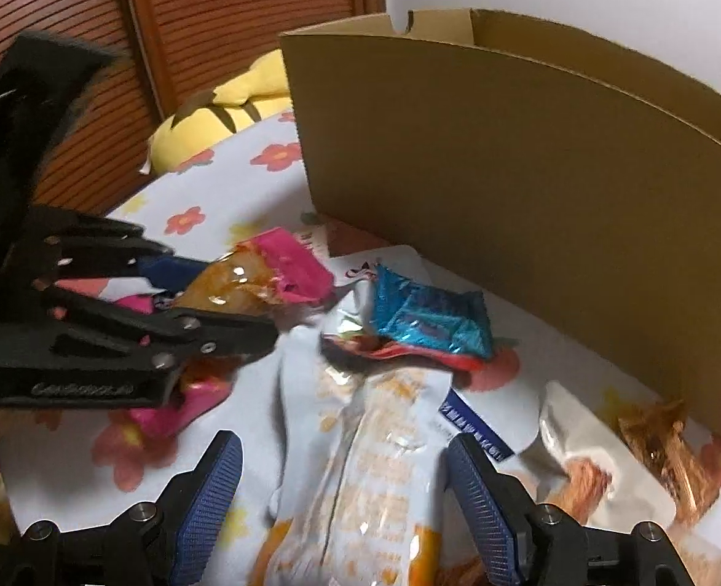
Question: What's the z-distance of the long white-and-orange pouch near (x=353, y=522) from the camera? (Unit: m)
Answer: 0.085 m.

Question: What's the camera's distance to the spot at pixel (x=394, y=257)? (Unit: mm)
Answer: 202 mm.

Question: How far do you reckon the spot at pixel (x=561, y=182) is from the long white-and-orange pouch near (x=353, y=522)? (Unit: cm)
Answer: 13.3 cm.

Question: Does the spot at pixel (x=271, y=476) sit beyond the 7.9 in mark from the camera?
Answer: No.

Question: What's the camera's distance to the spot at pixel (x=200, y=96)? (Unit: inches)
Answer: 21.2 in.

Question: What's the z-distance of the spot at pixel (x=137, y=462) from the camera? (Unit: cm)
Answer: 13.7 cm.

